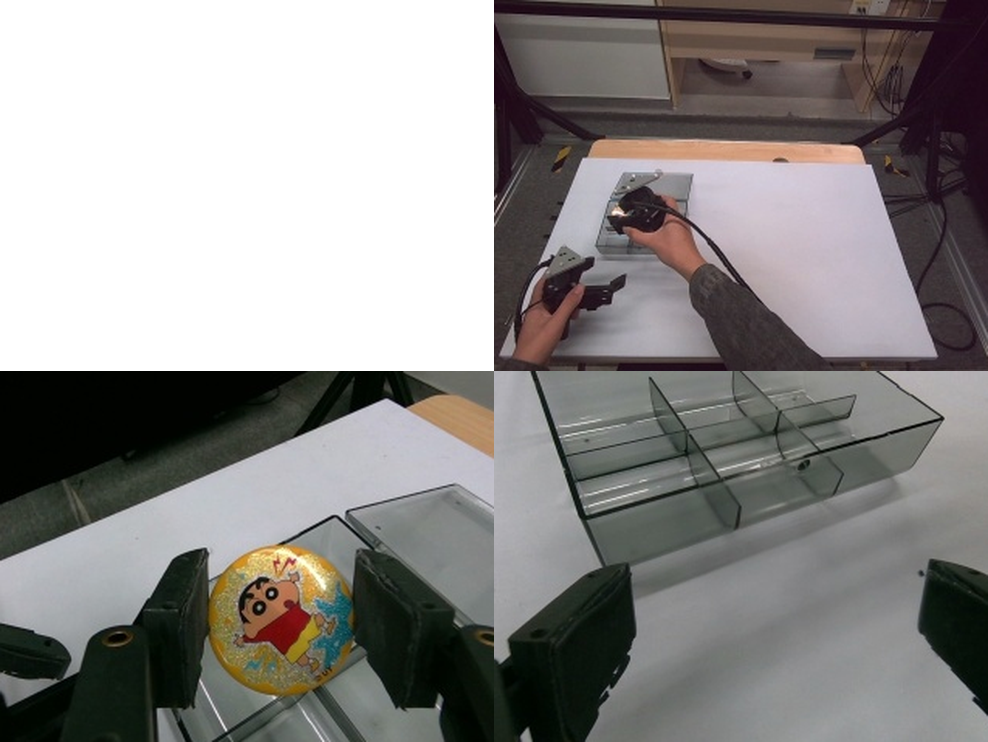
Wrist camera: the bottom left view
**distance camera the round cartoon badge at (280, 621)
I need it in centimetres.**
8.6 centimetres

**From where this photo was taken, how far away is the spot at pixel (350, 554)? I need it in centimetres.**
20.3 centimetres

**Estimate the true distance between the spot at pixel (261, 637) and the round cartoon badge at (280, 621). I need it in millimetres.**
6 millimetres

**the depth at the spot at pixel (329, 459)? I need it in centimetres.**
29.7 centimetres

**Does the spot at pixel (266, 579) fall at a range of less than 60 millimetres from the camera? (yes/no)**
no

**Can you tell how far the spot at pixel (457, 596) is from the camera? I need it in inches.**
8.2 inches

